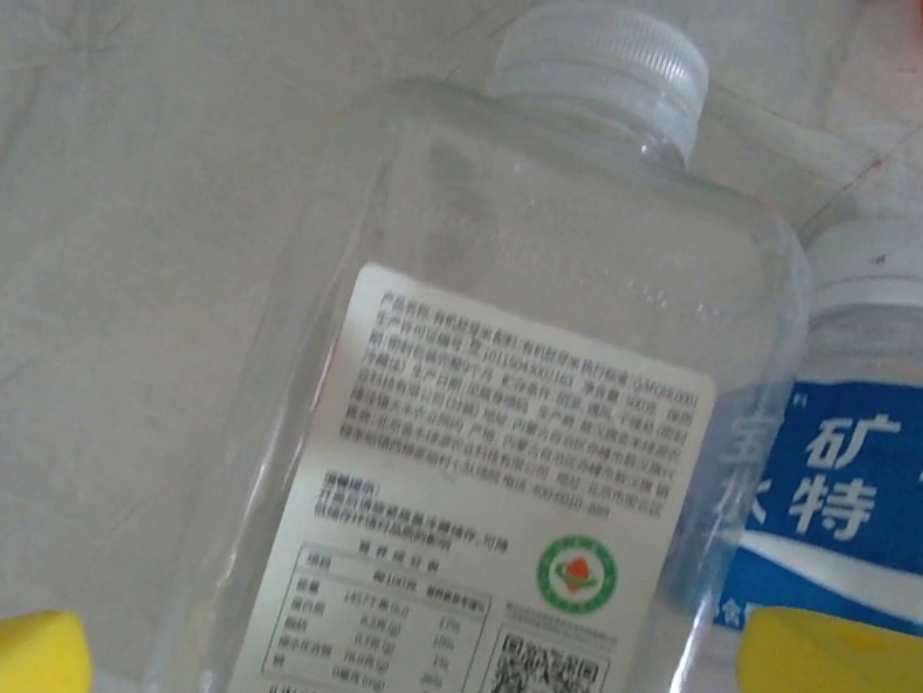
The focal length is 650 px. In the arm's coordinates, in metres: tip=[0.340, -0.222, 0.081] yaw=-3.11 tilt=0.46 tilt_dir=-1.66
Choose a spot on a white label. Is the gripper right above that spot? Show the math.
White label: at (495, 470)
Spot straight below the gripper: (408, 622)
Gap right in the image ~ 0.014 m
Gap up in the image ~ 0.025 m
Image right, in the arm's axes = (cos(yaw), sin(yaw)) = (cos(-3.11), sin(-3.11)) = (-1.000, -0.032)
Image up, in the arm's axes = (-sin(yaw), cos(yaw)) = (0.032, -1.000)
Move = gap right * image right + gap up * image up = 0.014 * (-1.000, -0.032) + 0.025 * (0.032, -1.000) = (-0.013, -0.025) m
New position = tip + move = (0.340, -0.222) + (-0.013, -0.025) = (0.327, -0.247) m
Length of the move = sqrt((-0.013)**2 + (-0.025)**2) = 0.028 m
Lined up (within 0.02 m)? 0.028 >= 0.02, so no
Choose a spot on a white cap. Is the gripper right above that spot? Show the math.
White cap: at (612, 57)
Spot straight below the gripper: (408, 622)
Gap right in the image ~ 0.035 m
Gap up in the image ~ 0.092 m
Image right, in the arm's axes = (cos(yaw), sin(yaw)) = (cos(-3.11), sin(-3.11)) = (-1.000, -0.032)
Image up, in the arm's axes = (-sin(yaw), cos(yaw)) = (0.032, -1.000)
Move = gap right * image right + gap up * image up = 0.035 * (-1.000, -0.032) + 0.092 * (0.032, -1.000) = (-0.032, -0.093) m
New position = tip + move = (0.340, -0.222) + (-0.032, -0.093) = (0.308, -0.315) m
Length of the move = sqrt((-0.032)**2 + (-0.093)**2) = 0.098 m
Lined up (within 0.02 m)? 0.098 >= 0.02, so no
